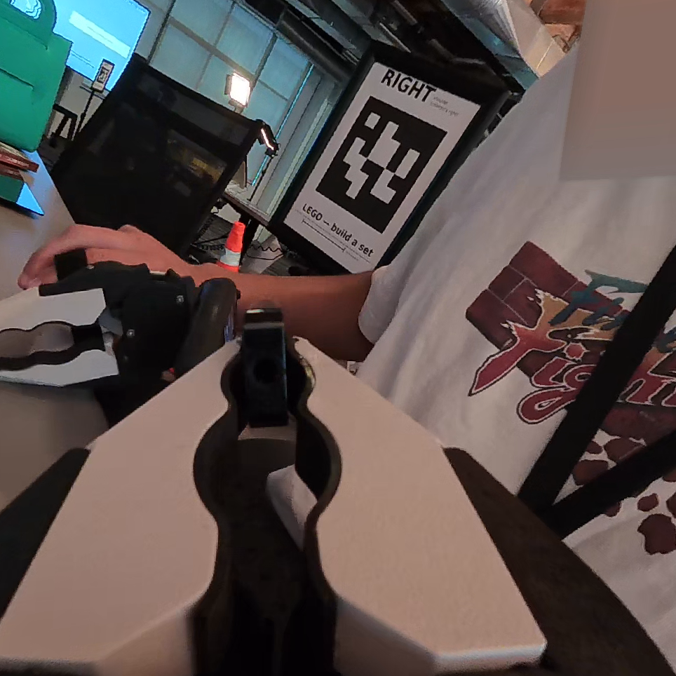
the spot at pixel (x=422, y=663) camera depth (centimeters) = 6.2
the spot at pixel (x=651, y=550) distance from lens (centimeters) = 21.8
the spot at pixel (x=19, y=411) depth from viewpoint (centimeters) = 35.7
range the spot at pixel (x=651, y=550) to the spot at pixel (x=196, y=571) (centimeters) = 20.6
